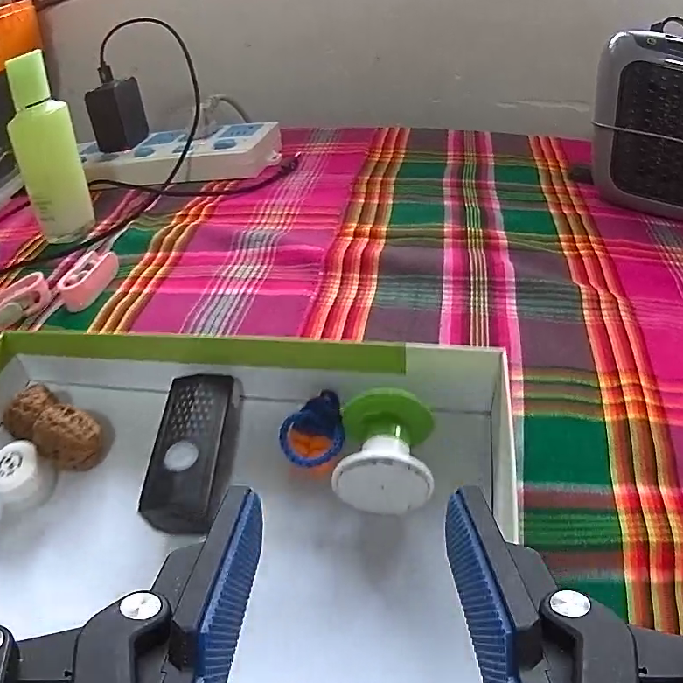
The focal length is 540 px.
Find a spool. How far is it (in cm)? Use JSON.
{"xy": [384, 481], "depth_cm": 17.1}
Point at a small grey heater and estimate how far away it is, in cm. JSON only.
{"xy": [675, 101], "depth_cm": 27.4}
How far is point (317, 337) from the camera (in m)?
0.262
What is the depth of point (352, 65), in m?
0.514
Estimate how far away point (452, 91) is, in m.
0.515
